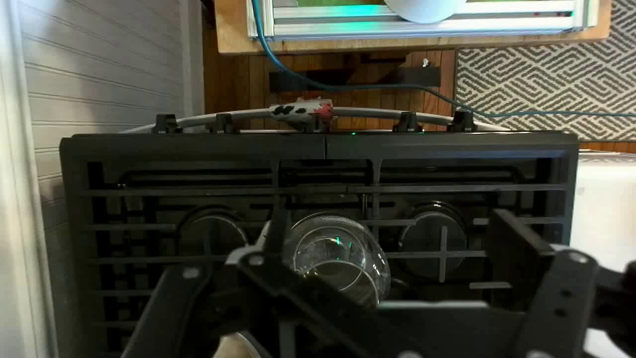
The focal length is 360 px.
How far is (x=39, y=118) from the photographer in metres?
0.607

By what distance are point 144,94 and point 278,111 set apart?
1.635ft

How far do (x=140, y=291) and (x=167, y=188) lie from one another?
176mm

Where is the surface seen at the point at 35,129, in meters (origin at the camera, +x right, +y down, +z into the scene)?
(-0.466, -0.086, 0.595)

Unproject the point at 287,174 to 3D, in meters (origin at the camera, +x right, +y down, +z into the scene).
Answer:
(-0.050, -0.011, 0.545)

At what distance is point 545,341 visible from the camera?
7.4 cm

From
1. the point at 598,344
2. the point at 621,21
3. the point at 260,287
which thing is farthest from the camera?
the point at 621,21

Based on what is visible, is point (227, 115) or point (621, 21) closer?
point (227, 115)

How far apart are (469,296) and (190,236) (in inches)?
18.22

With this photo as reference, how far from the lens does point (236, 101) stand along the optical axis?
1428mm

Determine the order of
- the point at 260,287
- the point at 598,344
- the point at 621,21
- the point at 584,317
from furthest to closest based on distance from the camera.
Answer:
the point at 621,21 → the point at 598,344 → the point at 260,287 → the point at 584,317

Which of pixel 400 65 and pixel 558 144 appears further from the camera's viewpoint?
pixel 400 65

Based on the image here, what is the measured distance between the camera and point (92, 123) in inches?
29.57

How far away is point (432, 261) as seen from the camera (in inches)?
22.98

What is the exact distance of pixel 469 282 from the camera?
1.950ft

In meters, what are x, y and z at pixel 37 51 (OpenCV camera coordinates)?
(-0.472, -0.218, 0.609)

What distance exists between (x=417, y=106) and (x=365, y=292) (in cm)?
116.1

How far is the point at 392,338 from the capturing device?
0.244 ft

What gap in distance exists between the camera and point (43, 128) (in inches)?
24.28

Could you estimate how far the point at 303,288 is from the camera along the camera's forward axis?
0.094 metres

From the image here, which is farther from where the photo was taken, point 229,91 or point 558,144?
point 229,91

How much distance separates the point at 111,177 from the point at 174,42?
766mm

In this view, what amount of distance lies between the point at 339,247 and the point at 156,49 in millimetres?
899
